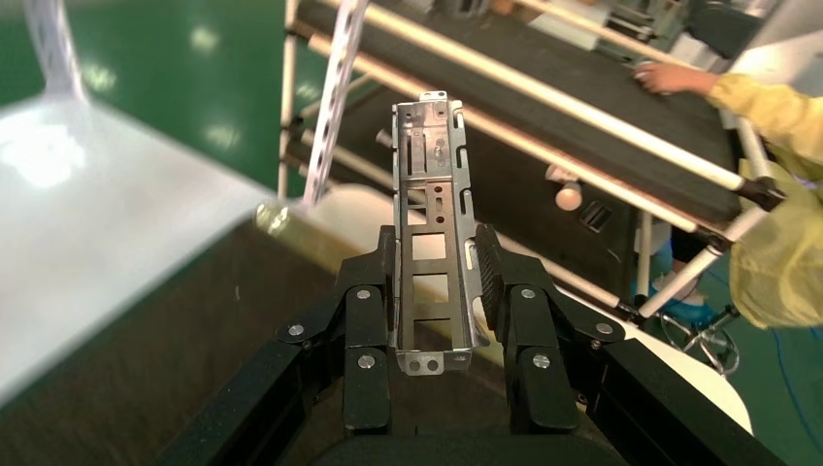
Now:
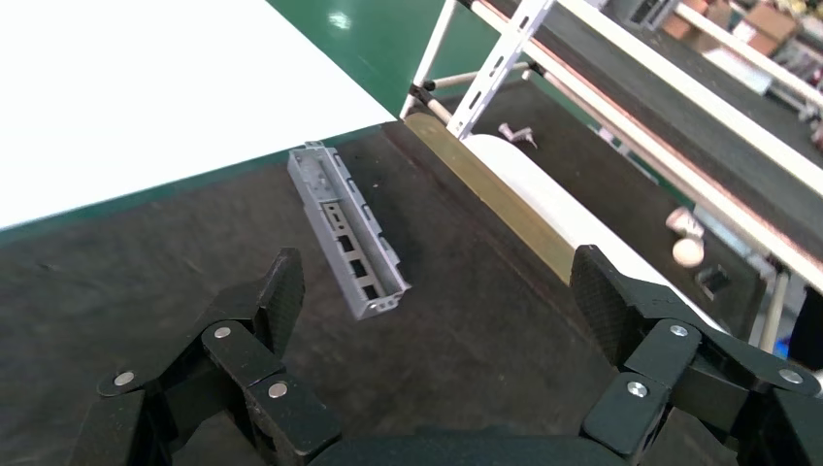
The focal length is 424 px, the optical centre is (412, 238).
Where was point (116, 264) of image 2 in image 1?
out of view
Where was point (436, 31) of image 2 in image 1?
[284, 71]
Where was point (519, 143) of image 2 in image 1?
hidden
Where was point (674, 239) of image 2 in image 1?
[556, 189]
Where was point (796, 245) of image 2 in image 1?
[627, 184]
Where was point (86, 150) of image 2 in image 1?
out of view
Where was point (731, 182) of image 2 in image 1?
[567, 146]
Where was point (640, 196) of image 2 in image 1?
[518, 159]
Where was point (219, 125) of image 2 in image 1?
[85, 264]
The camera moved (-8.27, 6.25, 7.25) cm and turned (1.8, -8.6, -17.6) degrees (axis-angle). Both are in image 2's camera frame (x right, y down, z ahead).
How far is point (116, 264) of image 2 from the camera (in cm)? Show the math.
Same point in image 1: out of view, so can't triangulate
Depth ≈ 22.4 cm
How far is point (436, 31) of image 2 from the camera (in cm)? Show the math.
Same point in image 1: (284, 71)
Lens distortion: small
With the camera's turn undone = (284, 71) rotated by (-1.8, 8.6, 17.6) degrees = (403, 70)
Disparity in y = 70 - 31 = 39 px
Pixels from centre = 70 - 238 = -168 px
Depth = (focal length * move down - pixels from centre * move ahead) / disparity = (424 * 6.25 - (-168) * 7.25) / 39 = (2650 - (-1218)) / 39 = 3868 / 39 = 99.2 cm
